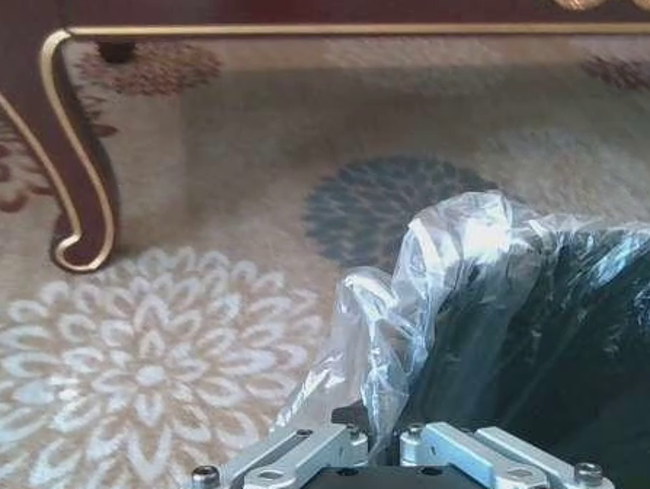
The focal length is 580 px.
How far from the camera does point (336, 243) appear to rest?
2.807 feet

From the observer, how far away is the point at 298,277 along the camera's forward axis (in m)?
0.794

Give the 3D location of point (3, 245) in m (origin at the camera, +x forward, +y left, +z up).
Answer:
(0.813, 0.447, -0.002)

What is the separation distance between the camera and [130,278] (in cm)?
77.4

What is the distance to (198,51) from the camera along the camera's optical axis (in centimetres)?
137.1

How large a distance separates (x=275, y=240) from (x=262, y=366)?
0.768ft

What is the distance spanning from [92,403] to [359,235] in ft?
1.444

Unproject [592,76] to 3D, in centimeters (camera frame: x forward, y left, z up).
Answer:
(141.9, -66.2, 41.4)

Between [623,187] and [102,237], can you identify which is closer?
[102,237]

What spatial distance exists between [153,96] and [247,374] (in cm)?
73.7

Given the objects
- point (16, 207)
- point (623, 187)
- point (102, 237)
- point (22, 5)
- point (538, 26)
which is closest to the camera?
point (22, 5)

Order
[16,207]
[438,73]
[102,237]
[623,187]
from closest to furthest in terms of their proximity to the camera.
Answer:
1. [102,237]
2. [16,207]
3. [623,187]
4. [438,73]

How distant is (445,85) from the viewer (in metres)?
1.321

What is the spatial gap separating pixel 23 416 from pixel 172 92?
782 millimetres

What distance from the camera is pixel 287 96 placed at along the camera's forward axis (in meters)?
1.226

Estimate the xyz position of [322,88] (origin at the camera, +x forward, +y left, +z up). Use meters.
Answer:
(1.267, 0.005, 0.336)

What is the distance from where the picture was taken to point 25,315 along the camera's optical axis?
0.714 m

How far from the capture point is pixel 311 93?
4.084 ft

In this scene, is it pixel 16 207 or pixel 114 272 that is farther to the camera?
pixel 16 207

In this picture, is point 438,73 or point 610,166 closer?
point 610,166

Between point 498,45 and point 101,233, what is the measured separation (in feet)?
3.904

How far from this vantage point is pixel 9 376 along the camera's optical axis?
25.29 inches

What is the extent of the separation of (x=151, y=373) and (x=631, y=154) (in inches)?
38.67
